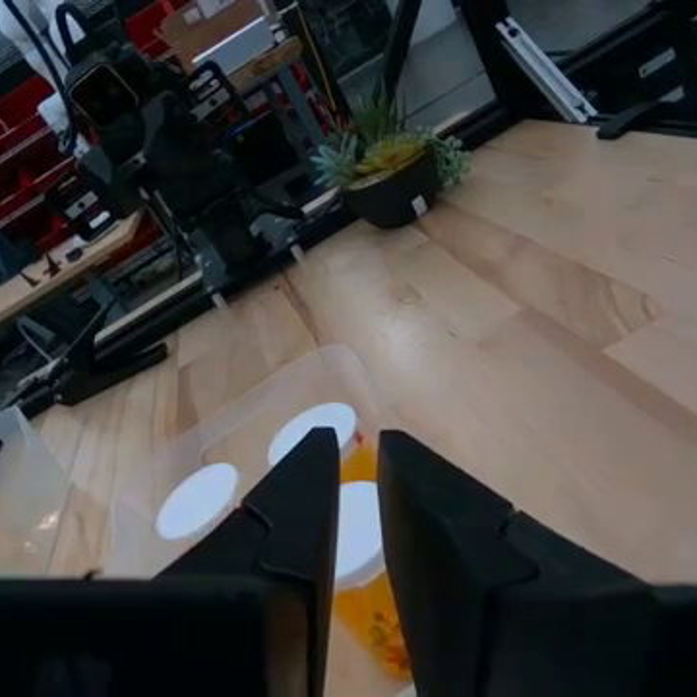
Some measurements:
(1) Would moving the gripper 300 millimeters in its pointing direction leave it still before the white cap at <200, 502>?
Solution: No
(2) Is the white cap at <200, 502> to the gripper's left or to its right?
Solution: From what I can see, left.
